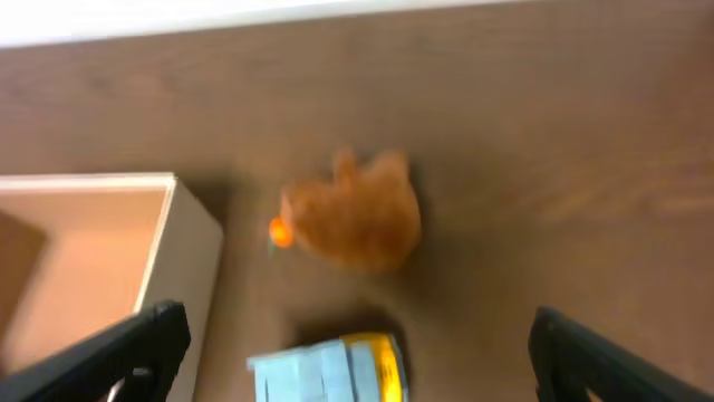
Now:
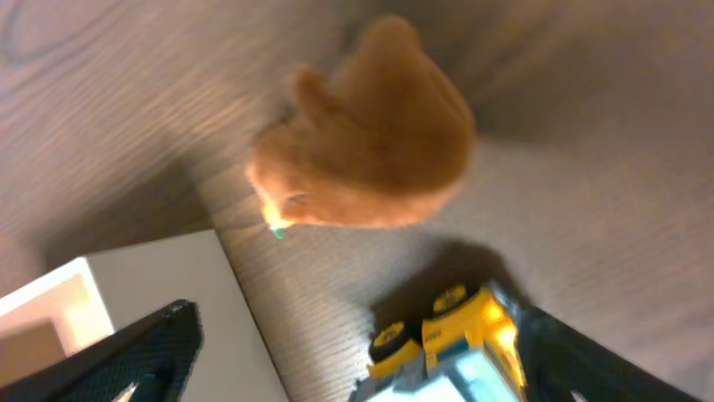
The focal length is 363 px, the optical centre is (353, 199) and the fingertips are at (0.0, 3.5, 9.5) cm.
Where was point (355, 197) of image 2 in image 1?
[339, 231]
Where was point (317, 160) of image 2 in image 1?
[330, 202]
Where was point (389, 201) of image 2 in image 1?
[356, 241]
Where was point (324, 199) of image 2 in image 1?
[321, 224]
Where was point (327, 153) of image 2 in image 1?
[338, 200]
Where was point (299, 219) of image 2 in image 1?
[299, 231]
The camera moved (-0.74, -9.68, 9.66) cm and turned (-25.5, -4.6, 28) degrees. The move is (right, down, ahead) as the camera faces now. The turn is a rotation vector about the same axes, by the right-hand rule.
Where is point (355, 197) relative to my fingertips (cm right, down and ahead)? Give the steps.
In image 1: (339, 231)
Lens distortion: small
Without the rotation = (339, 231) rotated by (25.5, 4.6, -28) degrees = (344, 66)
Disparity in y = 66 − 197 = -131 px
Pixels from centre = 66 − 199 = -133 px
Depth = (focal length × move down − pixels from centre × move ahead) ÷ disparity = (363 × (-9.68) − (-133) × 9.66) ÷ (-131) = (-3513.84 − (-1284.78)) ÷ (-131) = -2229.06 ÷ (-131) = 17.0 cm
Right of the camera = (x − centre x) × depth ÷ focal length = (355 − 353) × 17.0 ÷ 363 = 0.1 cm
Down from the camera = (y − centre y) × depth ÷ focal length = (197 − 199) × 17.0 ÷ 363 = -0.1 cm
Offset = (right, down, depth) − fingertips = (0.1, -0.1, 17.0) − (0.0, 3.5, 9.5) = (0.1, -3.6, 7.5) cm
Is that point where the fingertips would close? no
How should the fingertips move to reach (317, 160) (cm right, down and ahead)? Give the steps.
In image 1: (330, 202)
Lens distortion: small
Without the rotation = (330, 202) rotated by (25.5, 4.6, -28) degrees = (320, 41)
Disparity in y = 41 − 160 = -119 px
Pixels from centre = 41 − 199 = -158 px
Depth = (focal length × move down − pixels from centre × move ahead) ÷ disparity = (363 × (-9.68) − (-158) × 9.66) ÷ (-119) = (-3513.84 − (-1526.28)) ÷ (-119) = -1987.56 ÷ (-119) = 16.7 cm
Right of the camera = (x − centre x) × depth ÷ focal length = (317 − 353) × 16.7 ÷ 363 = -1.7 cm
Down from the camera = (y − centre y) × depth ÷ focal length = (160 − 199) × 16.7 ÷ 363 = -1.8 cm
Offset = (right, down, depth) − fingertips = (-1.7, -1.8, 16.7) − (0.0, 3.5, 9.5) = (-1.7, -5.3, 7.2) cm
Is that point where the fingertips would close? no
